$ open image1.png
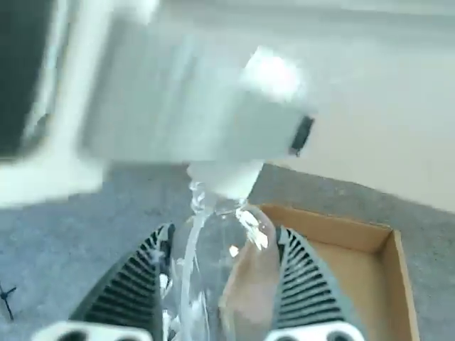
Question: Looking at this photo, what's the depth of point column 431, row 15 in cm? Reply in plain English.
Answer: Measured from the camera, point column 431, row 15 is 34.8 centimeters away.

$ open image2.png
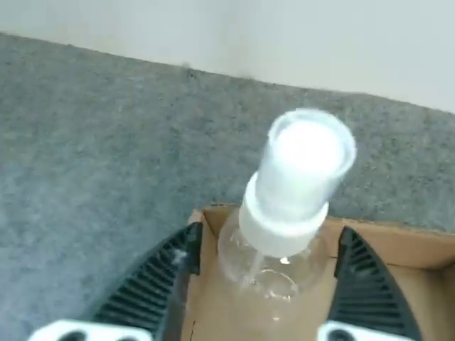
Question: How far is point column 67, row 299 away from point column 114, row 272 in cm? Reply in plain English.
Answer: distance from point column 67, row 299 to point column 114, row 272 is roughly 3.1 centimeters

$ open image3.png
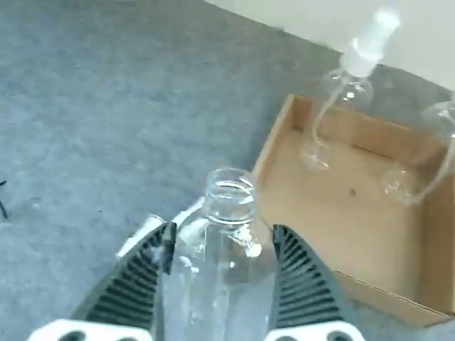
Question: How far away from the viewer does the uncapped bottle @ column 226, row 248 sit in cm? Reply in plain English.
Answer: The image puts the uncapped bottle @ column 226, row 248 at a depth of 10.8 centimeters.

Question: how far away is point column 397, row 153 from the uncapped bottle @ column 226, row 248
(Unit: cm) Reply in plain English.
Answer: The uncapped bottle @ column 226, row 248 and point column 397, row 153 sit about 25.9 centimeters from each other.

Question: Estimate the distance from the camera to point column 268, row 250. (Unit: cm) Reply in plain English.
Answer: Measured from the camera, point column 268, row 250 is 11.1 centimeters away.

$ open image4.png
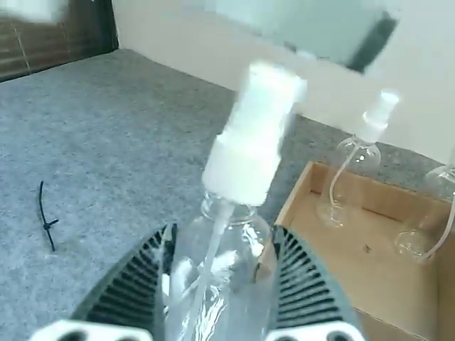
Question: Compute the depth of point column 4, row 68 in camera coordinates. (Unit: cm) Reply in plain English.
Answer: Along the camera's viewing axis, point column 4, row 68 is 58.9 centimeters out.

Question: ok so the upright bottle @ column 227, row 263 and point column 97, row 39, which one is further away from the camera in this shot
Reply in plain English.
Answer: Of the upright bottle @ column 227, row 263 and point column 97, row 39, the one with the larger depth is point column 97, row 39.

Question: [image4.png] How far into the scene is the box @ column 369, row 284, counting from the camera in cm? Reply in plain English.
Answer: The camera's distance to the box @ column 369, row 284 comes out to 28.5 centimeters.

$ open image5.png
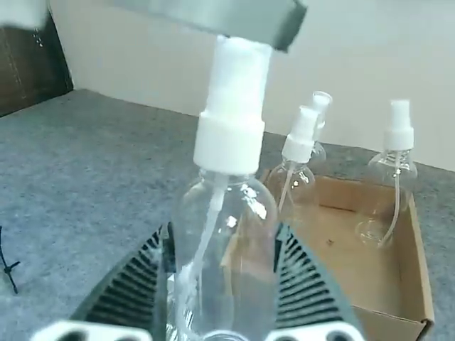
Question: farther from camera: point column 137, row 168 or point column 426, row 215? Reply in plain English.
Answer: Depth comparison of point column 137, row 168 and point column 426, row 215: the farther is point column 137, row 168.

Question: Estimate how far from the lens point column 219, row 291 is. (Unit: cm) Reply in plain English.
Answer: By my estimate, point column 219, row 291 is 12.3 centimeters from the camera.

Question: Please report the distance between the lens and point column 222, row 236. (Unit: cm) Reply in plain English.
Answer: The camera's distance to point column 222, row 236 comes out to 11.4 centimeters.

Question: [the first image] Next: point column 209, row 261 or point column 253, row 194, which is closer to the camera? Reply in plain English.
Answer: Comparing how far point column 209, row 261 and point column 253, row 194 are from the camera, the nearer is point column 209, row 261.

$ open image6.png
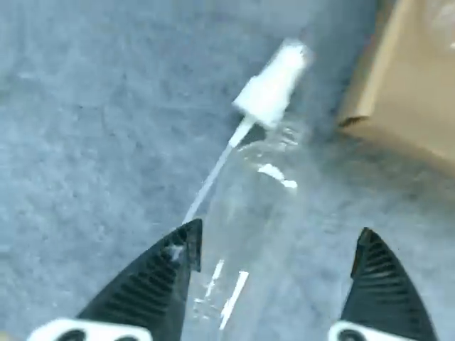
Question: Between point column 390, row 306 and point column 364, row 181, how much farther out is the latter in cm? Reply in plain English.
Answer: Compared with point column 390, row 306, point column 364, row 181 is farther from the lens by 8.0 centimeters.

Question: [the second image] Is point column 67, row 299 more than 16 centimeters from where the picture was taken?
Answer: yes

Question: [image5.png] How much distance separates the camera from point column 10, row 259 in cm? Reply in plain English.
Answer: Looking through the camera, point column 10, row 259 is about 32.1 centimeters away.

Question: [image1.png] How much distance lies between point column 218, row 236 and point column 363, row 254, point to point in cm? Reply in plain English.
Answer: The direct distance between point column 218, row 236 and point column 363, row 254 works out to 30.7 centimeters.

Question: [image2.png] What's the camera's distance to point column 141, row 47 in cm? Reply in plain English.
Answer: The estimated depth of point column 141, row 47 from the camera is 32.2 centimeters.

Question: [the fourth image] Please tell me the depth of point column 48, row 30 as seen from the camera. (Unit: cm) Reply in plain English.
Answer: The distance from the camera to point column 48, row 30 is 61.8 centimeters.

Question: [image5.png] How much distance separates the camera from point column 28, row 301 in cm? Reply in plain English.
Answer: Along the camera's viewing axis, point column 28, row 301 is 28.0 centimeters out.

